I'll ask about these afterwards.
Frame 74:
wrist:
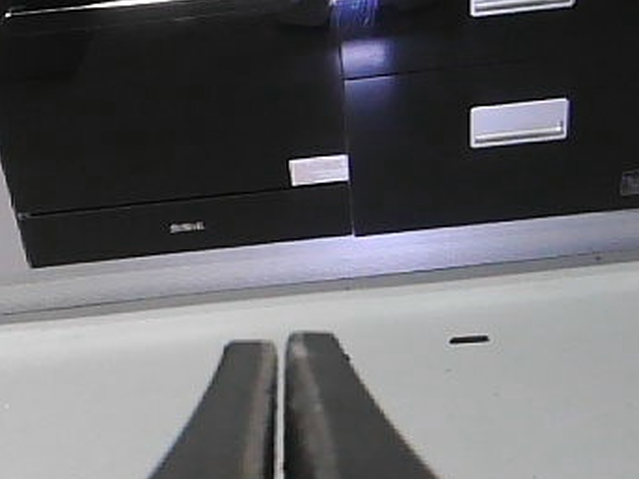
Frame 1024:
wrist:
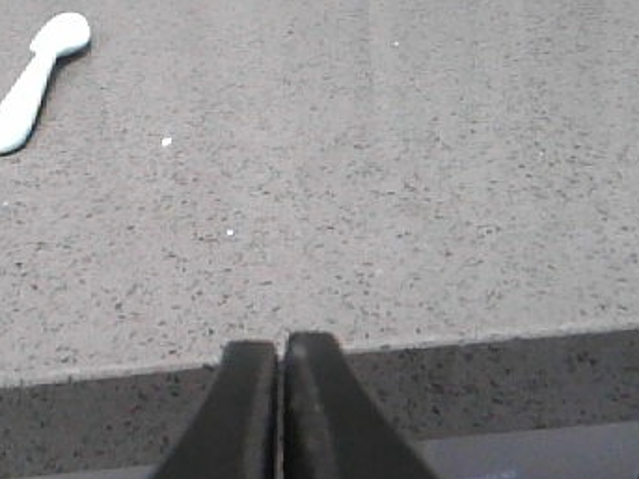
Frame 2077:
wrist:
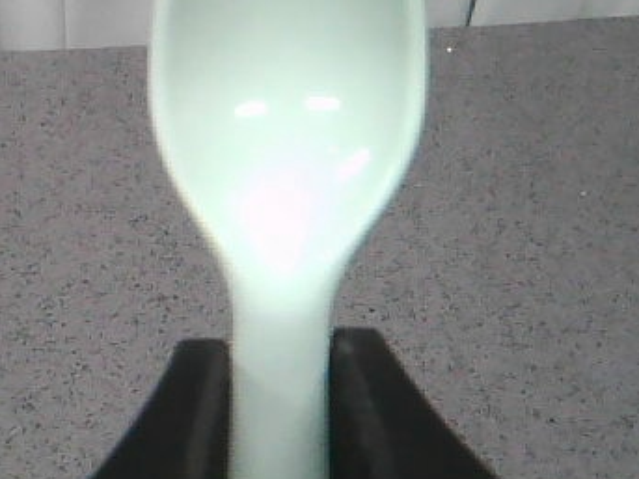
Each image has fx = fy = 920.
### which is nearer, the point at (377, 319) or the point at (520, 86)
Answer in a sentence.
In the depth comparison of the point at (377, 319) and the point at (520, 86), the closer one is the point at (377, 319).

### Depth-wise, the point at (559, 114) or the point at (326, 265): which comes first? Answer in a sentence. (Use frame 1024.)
Weighing the point at (559, 114) against the point at (326, 265) for camera distance, the nearer is the point at (326, 265).

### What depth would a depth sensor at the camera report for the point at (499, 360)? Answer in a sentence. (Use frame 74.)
The point at (499, 360) is at a depth of 1.51 meters.

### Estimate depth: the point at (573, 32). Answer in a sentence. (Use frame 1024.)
The depth of the point at (573, 32) is 0.49 meters.

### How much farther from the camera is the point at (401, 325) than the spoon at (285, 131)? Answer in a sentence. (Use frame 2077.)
The point at (401, 325) sits deeper in the scene than the spoon at (285, 131), by 0.42 meters.

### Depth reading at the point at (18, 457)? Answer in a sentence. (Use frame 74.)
The distance between the camera and the point at (18, 457) comes out to 1.38 meters.

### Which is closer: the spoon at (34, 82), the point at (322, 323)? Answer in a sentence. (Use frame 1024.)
Comparing the spoon at (34, 82) and the point at (322, 323), the smaller distance from the camera belongs to the point at (322, 323).

